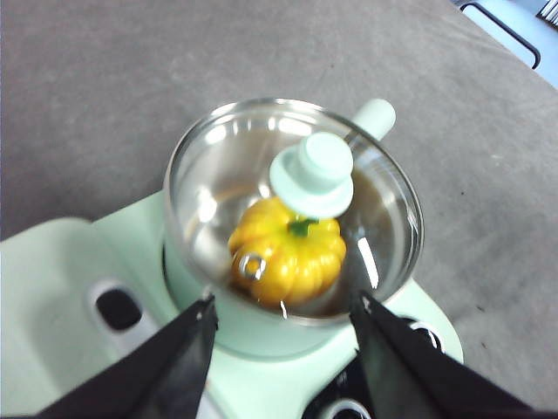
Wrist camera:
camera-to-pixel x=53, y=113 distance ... 0.388m
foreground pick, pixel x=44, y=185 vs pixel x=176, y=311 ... Pixel x=176, y=311
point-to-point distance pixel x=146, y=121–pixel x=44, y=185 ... 0.117m
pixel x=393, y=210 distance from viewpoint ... 0.268m
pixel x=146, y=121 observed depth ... 0.414m
